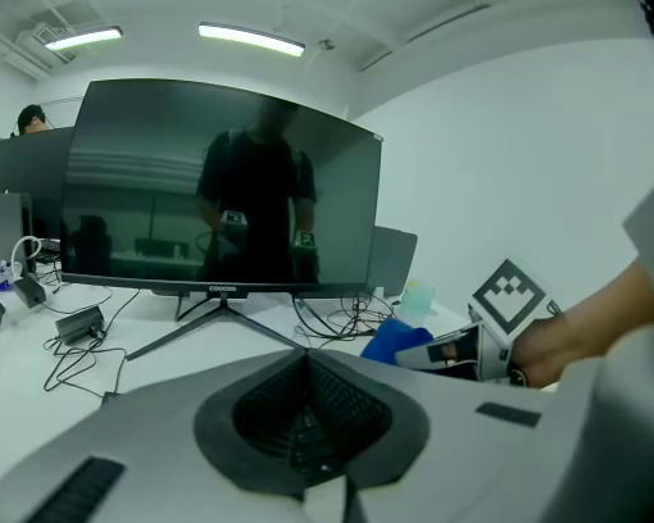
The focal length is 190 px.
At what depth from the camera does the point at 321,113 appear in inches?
12.80

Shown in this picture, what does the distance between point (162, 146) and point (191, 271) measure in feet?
0.682

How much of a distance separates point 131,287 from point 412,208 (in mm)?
1866

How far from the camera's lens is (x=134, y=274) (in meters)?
0.224

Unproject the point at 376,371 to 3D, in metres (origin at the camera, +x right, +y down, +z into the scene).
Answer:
(0.022, 0.047, 0.076)

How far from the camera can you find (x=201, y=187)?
0.255 meters

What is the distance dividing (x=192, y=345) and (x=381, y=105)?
287.6 centimetres

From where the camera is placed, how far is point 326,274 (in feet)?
1.294

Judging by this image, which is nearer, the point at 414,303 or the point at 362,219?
the point at 362,219

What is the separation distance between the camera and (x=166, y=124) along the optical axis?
0.203 metres

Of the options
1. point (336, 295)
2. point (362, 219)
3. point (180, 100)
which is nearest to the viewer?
point (180, 100)

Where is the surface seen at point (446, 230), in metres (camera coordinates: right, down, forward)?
(0.910, -0.231, 1.353)

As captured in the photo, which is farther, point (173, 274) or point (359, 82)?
point (359, 82)

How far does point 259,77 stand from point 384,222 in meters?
2.604

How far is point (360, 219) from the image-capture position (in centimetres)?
41.1

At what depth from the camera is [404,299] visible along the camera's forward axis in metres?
0.510

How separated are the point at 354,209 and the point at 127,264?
0.431 m

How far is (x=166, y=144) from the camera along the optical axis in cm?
21.1

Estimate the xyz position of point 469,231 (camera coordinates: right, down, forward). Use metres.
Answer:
(0.997, -0.201, 1.195)

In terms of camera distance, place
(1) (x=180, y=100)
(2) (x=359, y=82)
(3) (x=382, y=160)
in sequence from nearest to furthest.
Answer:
(1) (x=180, y=100) < (3) (x=382, y=160) < (2) (x=359, y=82)

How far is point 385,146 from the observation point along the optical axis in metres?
1.957

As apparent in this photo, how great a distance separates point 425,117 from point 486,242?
1.301m

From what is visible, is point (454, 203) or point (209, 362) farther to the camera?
point (454, 203)
